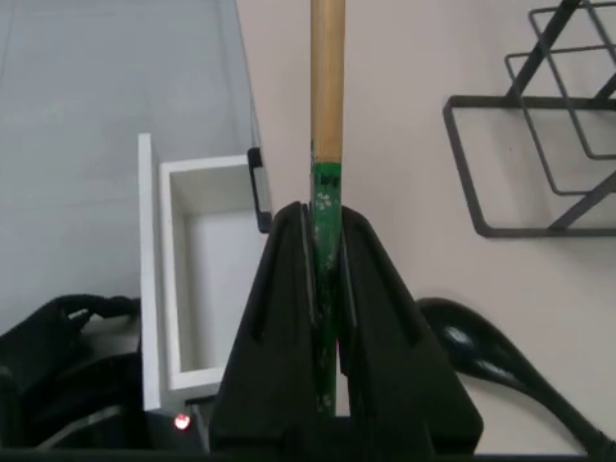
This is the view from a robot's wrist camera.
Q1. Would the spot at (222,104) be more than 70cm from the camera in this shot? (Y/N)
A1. Y

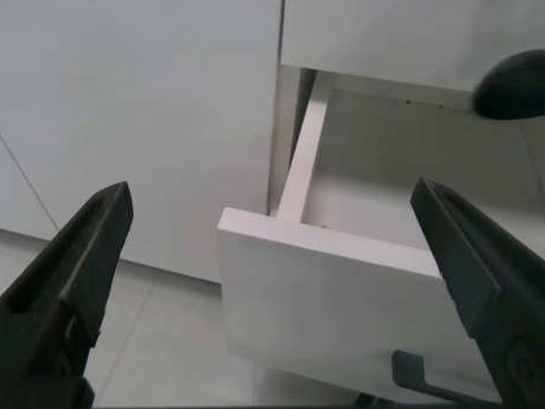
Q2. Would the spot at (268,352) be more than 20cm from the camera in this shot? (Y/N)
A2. Y

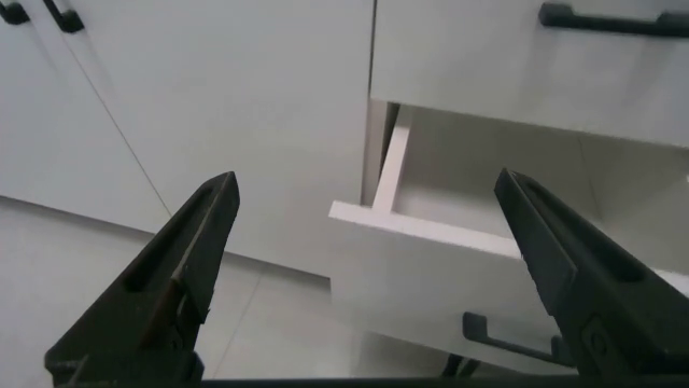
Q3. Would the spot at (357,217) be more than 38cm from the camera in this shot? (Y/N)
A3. N

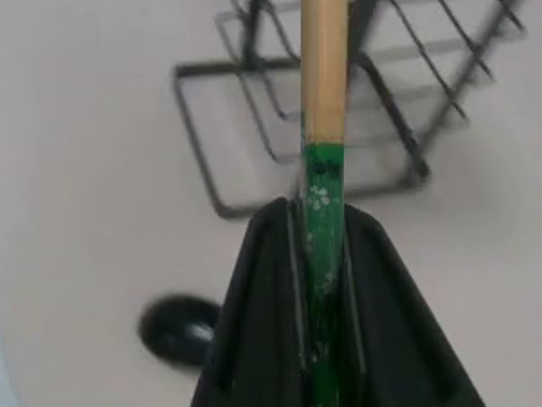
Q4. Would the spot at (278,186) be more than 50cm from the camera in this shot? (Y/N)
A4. N

